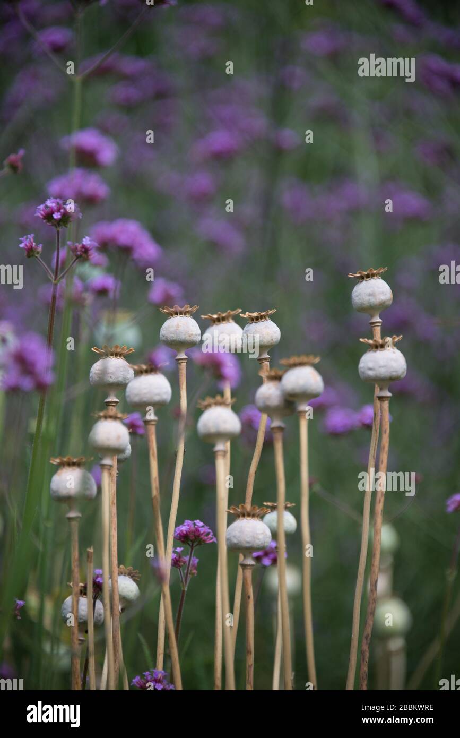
Q1. How far is it from the dried poppy stem seen at x=366, y=528 over to pixel x=76, y=488 in cm? Round it. Reply in plain English.
A1. Looks like 24 cm.

Q2. Could you check if the dried poppy stem seen at x=366, y=528 is closer to the camera than 210 cm? (yes/no)
A2. yes

Q3. Please tell me the depth of the tall dried stalk seen at x=174, y=503 as seen from the camera. In cm, please. Round it. Reply in plain English.
A3. Estimated at 91 cm.

Q4. is the camera less than 200 cm away from the poppy seed pod seen at x=382, y=363
(yes/no)
A4. yes

Q5. What is the distance between the camera and pixel x=225, y=344 in cm? Round it. Reply in plain English.
A5. Depth: 89 cm.

Q6. Say the depth of pixel x=76, y=488. In cm, please. Round it. Reply in plain English.
A6. About 83 cm from the camera.

Q7. Guess how far pixel x=227, y=344 is from the lens. In cm, please. Round it. Reply in plain English.
A7. Roughly 89 cm.

